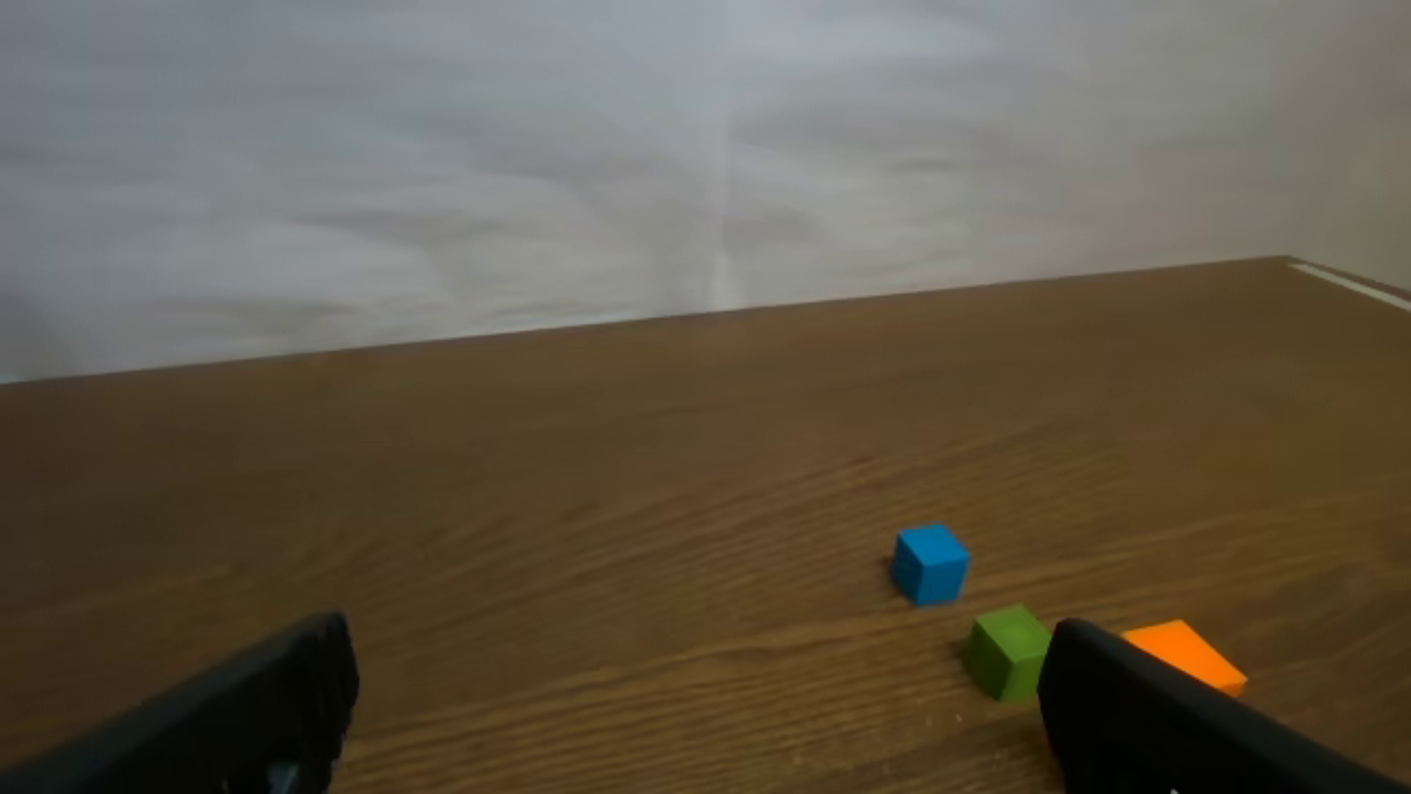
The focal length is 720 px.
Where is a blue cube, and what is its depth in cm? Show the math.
Location: (929, 563)
Opposite edges: (931, 526), (931, 603)
Size in pixels = 603 - 526 = 77 px
True size ≈ 3.8 cm
Depth = focal length * true size / size in pixels = 720 * 3.8 / 77 = 35.5 cm
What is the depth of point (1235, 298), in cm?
77.3
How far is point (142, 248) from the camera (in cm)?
51.7
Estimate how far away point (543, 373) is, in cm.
56.8
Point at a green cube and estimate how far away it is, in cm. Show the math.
Location: (1010, 638)
Opposite edges: (994, 696), (1019, 605)
Size in pixels = sqrt((1019 - 994)^2 + (696 - 605)^2) = 94 px
True size ≈ 4.1 cm
Depth = focal length * true size / size in pixels = 720 * 4.1 / 94 = 31.4 cm
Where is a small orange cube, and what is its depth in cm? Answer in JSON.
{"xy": [1173, 640], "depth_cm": 24.4}
